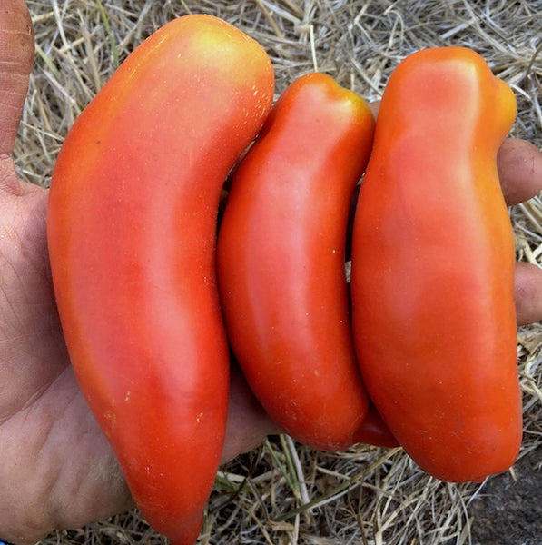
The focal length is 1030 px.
> What's the biggest dimension of the curved tomato @ (438, 269) (meters)? Round it.
0.13 meters.
> How much does the elongated red tomato @ (157, 255) measure along its longest side (meters)? Round it.
0.15 meters.
> Any idea how wide the curved tomato @ (438, 269) is (meters)? Round it.
0.05 meters.
> Judging by the image, how wide do you think the elongated red tomato @ (157, 255) is (meters)? Round it.
0.05 meters.
> Estimate the camera's range to the elongated red tomato @ (157, 255). [meters] Round it.
0.30 meters.
